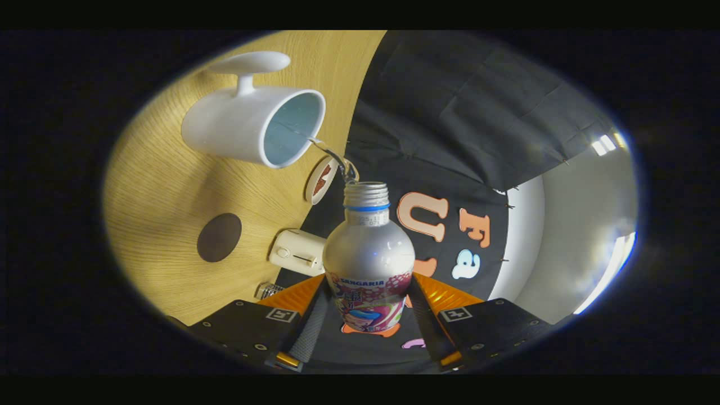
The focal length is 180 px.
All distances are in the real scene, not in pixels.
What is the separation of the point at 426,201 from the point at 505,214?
26.59 inches

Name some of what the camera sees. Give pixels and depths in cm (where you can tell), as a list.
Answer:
- white ceramic cup (253, 124)
- silver aluminium bottle (368, 253): 10.3 cm

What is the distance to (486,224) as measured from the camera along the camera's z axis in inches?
39.32

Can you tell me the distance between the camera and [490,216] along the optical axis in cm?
101.4

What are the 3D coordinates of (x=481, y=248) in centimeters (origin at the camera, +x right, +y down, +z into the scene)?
(72.4, 28.0, 97.1)

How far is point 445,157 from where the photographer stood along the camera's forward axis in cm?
92.5

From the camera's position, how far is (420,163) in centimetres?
100.1

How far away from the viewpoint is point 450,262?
935 mm

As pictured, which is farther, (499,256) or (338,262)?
(499,256)

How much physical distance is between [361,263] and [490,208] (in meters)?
1.248

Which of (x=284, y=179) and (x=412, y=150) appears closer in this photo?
(x=284, y=179)

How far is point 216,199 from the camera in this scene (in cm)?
15.8

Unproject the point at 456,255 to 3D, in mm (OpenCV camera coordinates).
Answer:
(524, 303, 946)

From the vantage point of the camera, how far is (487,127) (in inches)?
24.97

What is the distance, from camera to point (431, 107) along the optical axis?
0.646 metres

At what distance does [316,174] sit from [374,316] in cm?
49.4

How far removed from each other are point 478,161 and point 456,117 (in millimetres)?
350

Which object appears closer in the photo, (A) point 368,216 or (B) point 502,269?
(A) point 368,216
